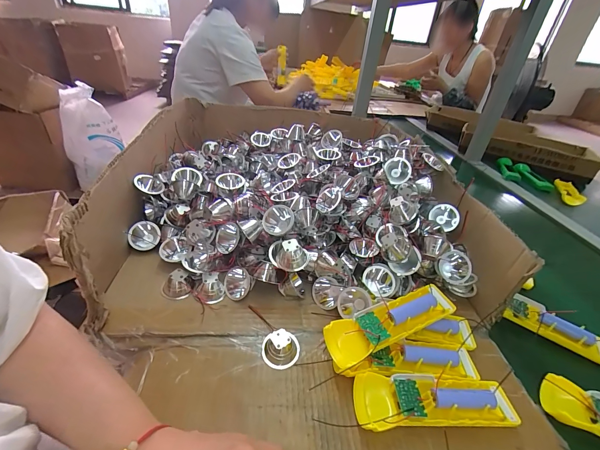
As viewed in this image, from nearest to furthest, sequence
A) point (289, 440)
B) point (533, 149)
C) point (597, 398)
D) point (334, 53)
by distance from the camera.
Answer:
point (289, 440), point (597, 398), point (533, 149), point (334, 53)

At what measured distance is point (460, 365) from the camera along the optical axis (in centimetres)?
32.4

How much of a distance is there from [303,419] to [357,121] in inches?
23.73

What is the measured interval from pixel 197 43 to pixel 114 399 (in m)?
0.81

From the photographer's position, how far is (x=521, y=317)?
389 mm

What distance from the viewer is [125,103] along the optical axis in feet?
7.06

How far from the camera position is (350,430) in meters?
0.28

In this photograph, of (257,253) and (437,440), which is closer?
(437,440)

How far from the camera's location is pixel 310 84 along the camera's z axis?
3.384 ft

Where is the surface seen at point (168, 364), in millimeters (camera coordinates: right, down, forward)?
(-145, 154, 320)

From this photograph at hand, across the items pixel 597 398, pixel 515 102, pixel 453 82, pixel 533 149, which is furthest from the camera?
pixel 453 82

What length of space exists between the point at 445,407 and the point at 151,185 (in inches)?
18.21

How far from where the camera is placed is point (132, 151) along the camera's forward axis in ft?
1.37

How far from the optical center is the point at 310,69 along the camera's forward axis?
48.31 inches

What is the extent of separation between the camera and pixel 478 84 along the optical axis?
1.21 m

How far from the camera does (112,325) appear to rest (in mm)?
329

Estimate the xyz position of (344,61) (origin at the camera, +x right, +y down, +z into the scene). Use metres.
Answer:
(0.197, -0.729, 1.293)

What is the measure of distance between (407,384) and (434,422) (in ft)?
0.12

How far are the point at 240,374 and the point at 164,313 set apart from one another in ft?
0.39

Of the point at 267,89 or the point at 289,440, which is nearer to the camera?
the point at 289,440

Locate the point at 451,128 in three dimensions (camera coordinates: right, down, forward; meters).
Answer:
(0.514, -0.327, 0.989)

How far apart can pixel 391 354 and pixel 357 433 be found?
84 mm

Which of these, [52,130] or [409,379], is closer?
[409,379]
